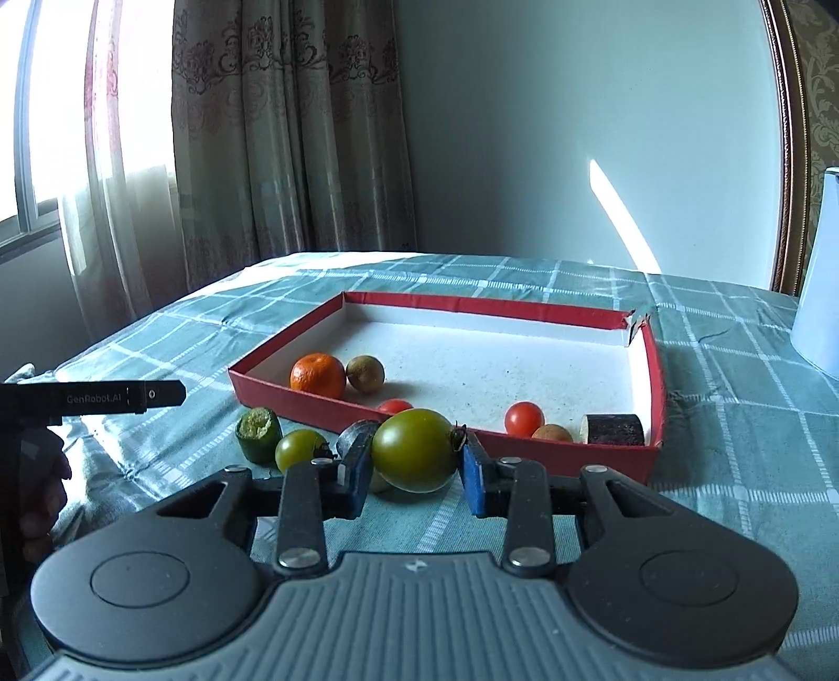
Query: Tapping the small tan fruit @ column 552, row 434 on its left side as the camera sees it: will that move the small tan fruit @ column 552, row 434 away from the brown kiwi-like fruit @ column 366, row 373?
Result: Yes
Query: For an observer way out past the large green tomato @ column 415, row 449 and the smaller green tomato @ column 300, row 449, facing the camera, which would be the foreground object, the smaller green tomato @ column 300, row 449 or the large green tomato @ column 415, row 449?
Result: The smaller green tomato
